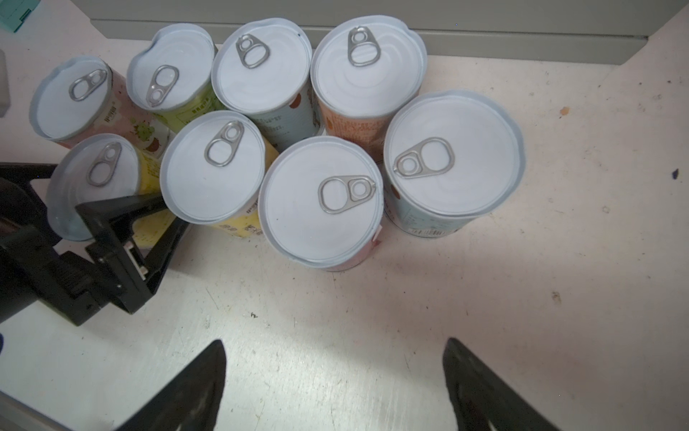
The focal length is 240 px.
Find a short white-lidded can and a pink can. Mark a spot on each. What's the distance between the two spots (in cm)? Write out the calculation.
Short white-lidded can: at (455, 162), depth ≈ 13.5 cm
Pink can: at (82, 105), depth ≈ 19.4 cm
Difference across the image ≈ 27.4 cm
Depth difference = 19.4 - 13.5 = 5.9 cm
Straight-line distance = √(difference across the image² + depth difference²) = √(27.4² + 5.9²) = 28.0 cm
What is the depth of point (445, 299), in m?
0.17
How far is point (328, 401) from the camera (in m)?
0.17
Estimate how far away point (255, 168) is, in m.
0.15
